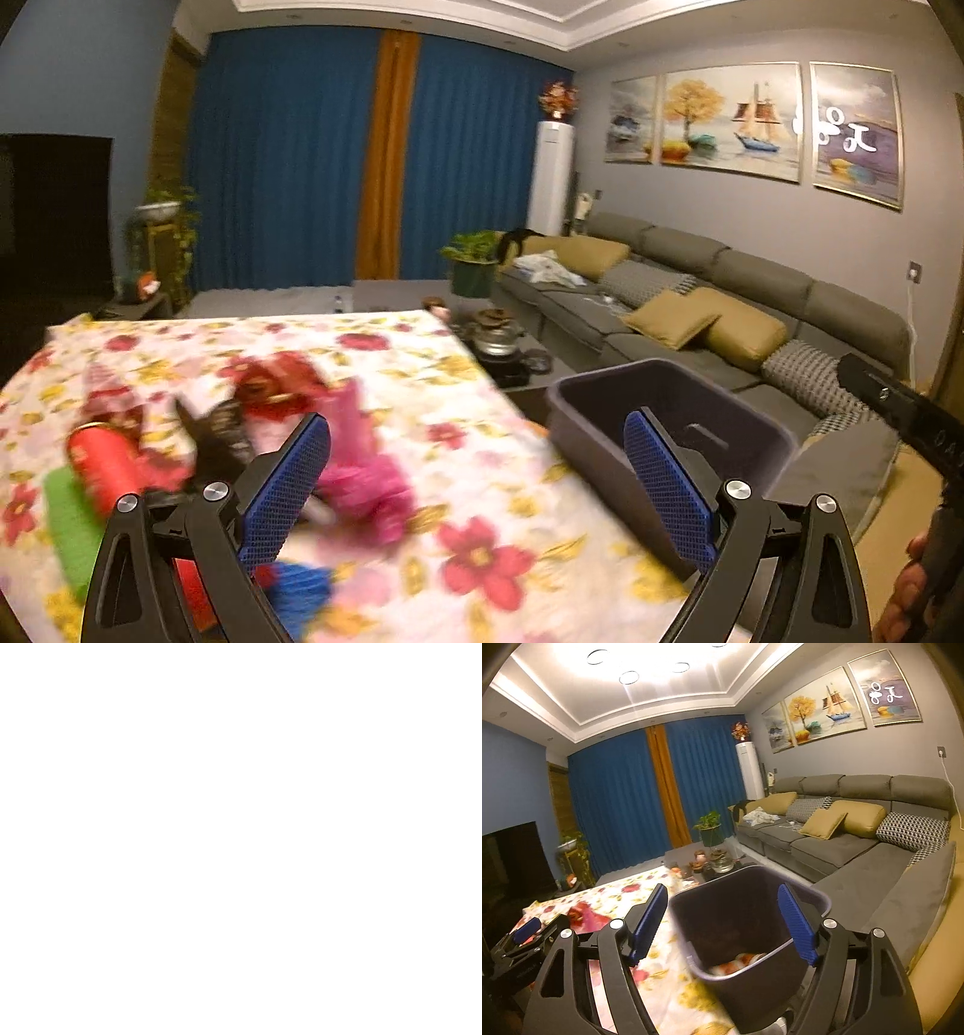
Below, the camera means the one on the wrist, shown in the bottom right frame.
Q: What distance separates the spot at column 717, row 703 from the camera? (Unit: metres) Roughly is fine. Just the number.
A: 2.7
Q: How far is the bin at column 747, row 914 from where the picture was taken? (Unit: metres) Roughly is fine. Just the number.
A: 0.4
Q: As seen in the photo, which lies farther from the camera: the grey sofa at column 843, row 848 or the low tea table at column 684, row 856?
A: low tea table
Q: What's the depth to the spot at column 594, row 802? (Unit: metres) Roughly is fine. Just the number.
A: 2.8
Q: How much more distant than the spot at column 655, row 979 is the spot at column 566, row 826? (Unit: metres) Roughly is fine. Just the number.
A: 2.1
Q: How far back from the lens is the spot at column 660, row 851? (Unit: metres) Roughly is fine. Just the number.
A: 3.3
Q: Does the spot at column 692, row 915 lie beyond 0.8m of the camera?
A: no
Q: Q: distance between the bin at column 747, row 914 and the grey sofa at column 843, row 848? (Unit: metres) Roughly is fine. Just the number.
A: 1.2
